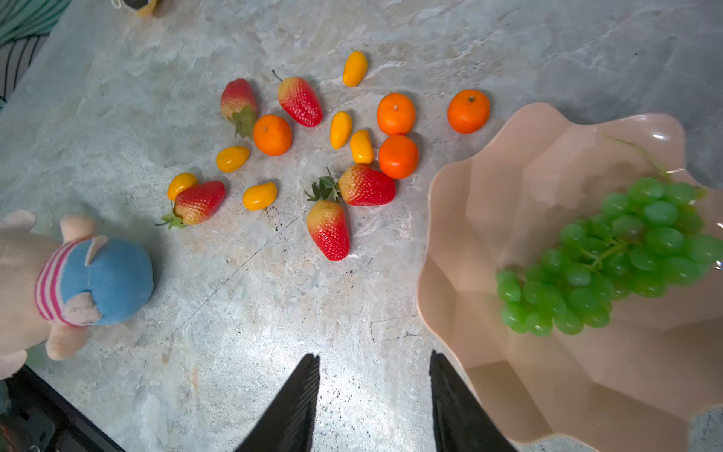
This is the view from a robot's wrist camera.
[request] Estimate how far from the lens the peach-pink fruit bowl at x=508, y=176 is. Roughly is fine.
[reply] It's about 24 centimeters away.
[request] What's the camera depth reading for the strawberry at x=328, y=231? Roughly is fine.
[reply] Its depth is about 26 centimeters.
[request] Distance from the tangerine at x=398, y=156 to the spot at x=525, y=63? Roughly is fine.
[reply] Just about 18 centimeters.
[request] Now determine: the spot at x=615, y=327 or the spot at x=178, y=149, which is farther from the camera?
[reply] That would be the spot at x=178, y=149.
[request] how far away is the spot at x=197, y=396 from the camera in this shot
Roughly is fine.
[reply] 27 centimeters or so.
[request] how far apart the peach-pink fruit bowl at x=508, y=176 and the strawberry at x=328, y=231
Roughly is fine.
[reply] Looks like 18 centimeters.
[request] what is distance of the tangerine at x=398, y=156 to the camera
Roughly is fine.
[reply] It's 26 centimeters away.
